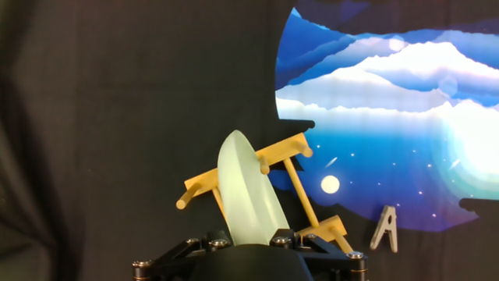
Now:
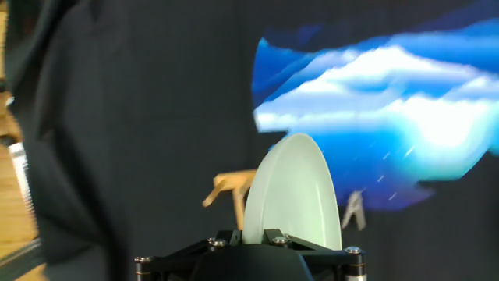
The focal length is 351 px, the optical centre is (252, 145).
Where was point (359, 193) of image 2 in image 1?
[392, 208]
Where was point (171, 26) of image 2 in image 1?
out of view
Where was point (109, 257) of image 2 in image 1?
[54, 264]
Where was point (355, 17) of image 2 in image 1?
[408, 1]
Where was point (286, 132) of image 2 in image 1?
[313, 122]
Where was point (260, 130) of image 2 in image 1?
[280, 117]
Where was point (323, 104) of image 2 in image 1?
[360, 96]
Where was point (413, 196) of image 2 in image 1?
[453, 219]
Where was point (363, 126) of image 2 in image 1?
[404, 129]
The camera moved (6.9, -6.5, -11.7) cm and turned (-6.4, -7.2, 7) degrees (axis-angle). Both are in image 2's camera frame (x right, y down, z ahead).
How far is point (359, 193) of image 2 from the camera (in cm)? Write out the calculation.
In image 1: (392, 208)
Lens distortion: small
Corrected for the turn = (392, 208) rotated by (6.4, 7.2, -7) degrees = (449, 150)
Parallax in x = 449 - 359 = 90 px
Pixels from centre = 449 - 252 = 197 px
Depth = (focal length * move right - pixels from centre * move ahead) / parallax = (351 * 6.9 - 197 * (-11.7)) / 90 = (2421.9 - (-2304.9)) / 90 = 4726.8 / 90 = 52.5 cm
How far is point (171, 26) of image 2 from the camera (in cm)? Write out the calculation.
In image 1: out of view, so can't triangulate
Estimated depth: about 53.8 cm
